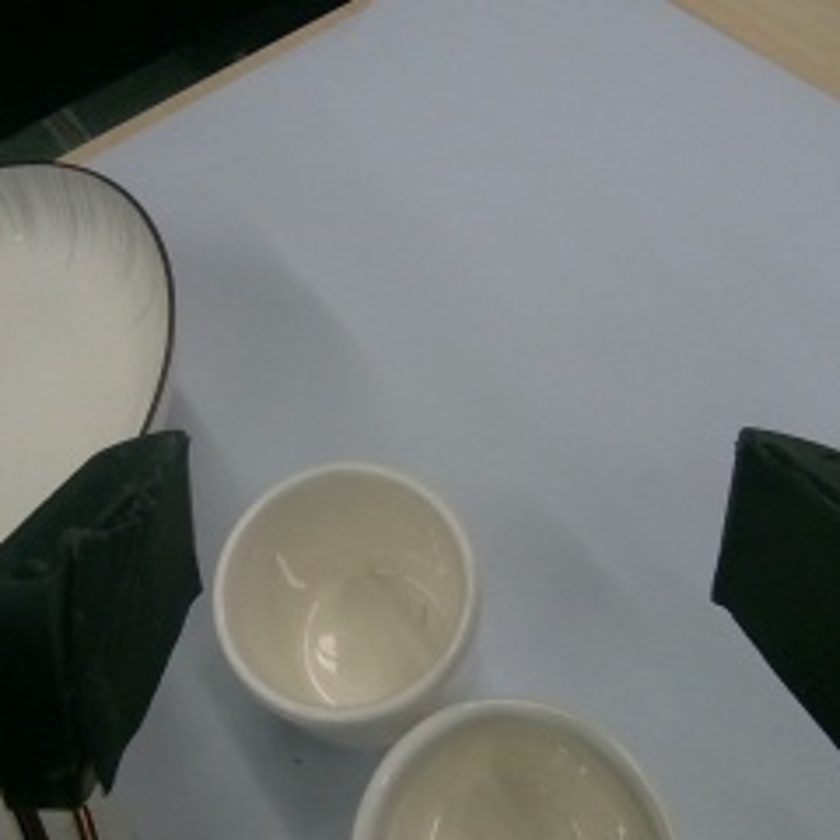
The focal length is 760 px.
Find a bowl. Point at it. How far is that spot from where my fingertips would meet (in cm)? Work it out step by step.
Where the fingertips would meet: at (447, 465), depth ≈ 11.2 cm
Bowl: at (505, 771), depth ≈ 18.2 cm
Forward = object depth - fingertip depth = 18.2 - 11.2 = 7.0 cm
Right of the fingertips ≈ 2.0 cm
Down from the fingertips ≈ 7.8 cm
Straight-line distance = sqrt(forward^2 + right^2 + down^2) = sqrt(7.0^2 + 2.0^2 + 7.8^2) = 10.7 cm
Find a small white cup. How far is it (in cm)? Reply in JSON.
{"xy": [344, 582], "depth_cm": 23.3}
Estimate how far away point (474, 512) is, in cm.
25.3
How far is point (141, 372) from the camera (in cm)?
24.7
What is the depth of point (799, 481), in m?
0.084
